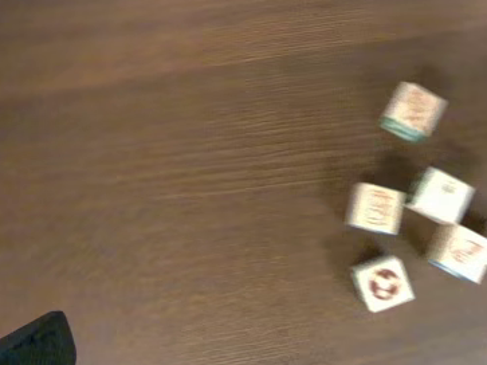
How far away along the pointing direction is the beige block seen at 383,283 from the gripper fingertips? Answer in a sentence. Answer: Measured along the approach axis, the fingertips are short of the beige block seen at 383,283 by 16.5 centimeters.
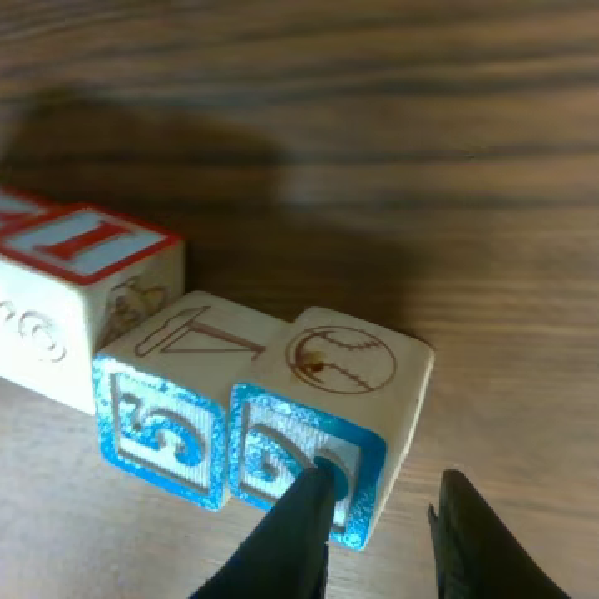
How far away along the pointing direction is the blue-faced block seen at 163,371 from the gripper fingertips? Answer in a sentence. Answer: Measured along the approach axis, the fingertips are short of the blue-faced block seen at 163,371 by 1.1 centimeters.
